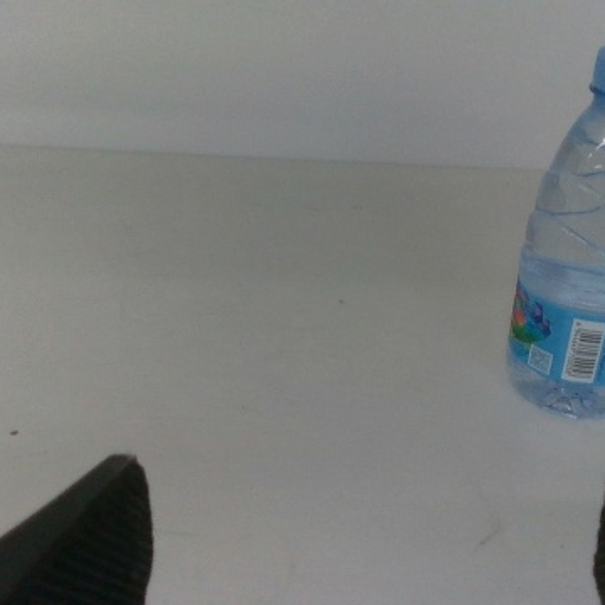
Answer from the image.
Would the gripper have to move left to line up with the bottle?
A: No
B: Yes
Answer:
A
Does moving the gripper forward 48 cm result in the fingertips stopping short of the bottle?
A: No
B: Yes
Answer:
A
